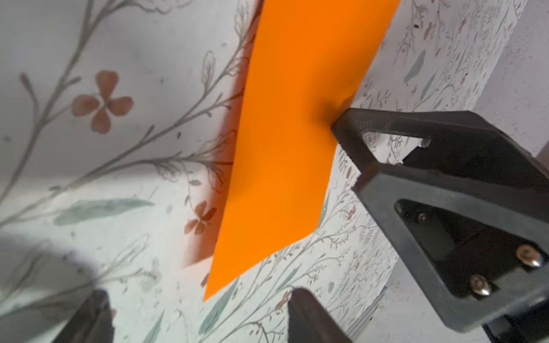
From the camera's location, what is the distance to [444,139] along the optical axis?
7.43 inches

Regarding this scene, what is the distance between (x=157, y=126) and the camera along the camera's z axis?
8.4cm

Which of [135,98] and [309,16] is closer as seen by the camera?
[135,98]

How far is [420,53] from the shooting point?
0.252 m

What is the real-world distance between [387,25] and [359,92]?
3.5 centimetres

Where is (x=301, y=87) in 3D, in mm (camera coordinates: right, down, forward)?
(10, -32, 135)

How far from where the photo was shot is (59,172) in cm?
6.7

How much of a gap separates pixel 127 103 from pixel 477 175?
0.182m

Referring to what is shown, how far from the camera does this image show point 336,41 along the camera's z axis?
14.0 centimetres

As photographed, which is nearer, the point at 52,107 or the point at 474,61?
the point at 52,107

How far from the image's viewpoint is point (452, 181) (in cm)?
14.5

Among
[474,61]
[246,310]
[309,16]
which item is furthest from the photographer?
[474,61]

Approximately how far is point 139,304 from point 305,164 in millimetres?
96

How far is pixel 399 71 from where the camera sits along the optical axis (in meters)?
0.230

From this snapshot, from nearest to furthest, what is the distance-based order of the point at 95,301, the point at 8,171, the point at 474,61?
the point at 8,171 → the point at 95,301 → the point at 474,61

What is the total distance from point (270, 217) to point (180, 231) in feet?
0.193

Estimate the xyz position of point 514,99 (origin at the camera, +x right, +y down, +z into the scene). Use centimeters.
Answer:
(41.0, -12.7, 67.0)

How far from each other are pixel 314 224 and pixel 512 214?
0.325 ft

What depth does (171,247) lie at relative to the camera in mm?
114

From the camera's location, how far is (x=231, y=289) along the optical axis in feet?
0.562

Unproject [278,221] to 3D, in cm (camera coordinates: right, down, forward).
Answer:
(0.0, 2.3, 17.4)

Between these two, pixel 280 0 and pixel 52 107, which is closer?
pixel 52 107

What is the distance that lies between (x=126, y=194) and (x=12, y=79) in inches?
1.66
